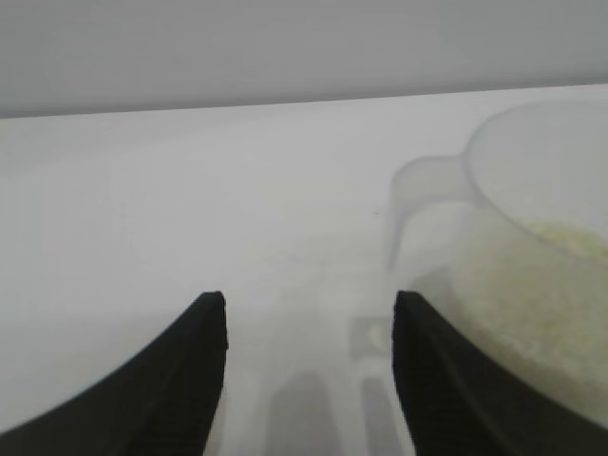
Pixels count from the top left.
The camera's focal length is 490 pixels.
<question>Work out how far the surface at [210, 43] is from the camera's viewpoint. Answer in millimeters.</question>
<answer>298 mm</answer>
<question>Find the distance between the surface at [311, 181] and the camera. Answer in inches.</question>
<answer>9.8 in</answer>
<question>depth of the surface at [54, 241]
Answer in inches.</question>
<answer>8.5 in</answer>
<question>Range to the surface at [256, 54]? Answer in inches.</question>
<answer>12.0 in</answer>
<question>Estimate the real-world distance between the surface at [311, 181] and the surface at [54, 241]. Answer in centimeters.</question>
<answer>12.0 cm</answer>
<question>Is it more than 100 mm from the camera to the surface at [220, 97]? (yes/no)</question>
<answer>yes</answer>
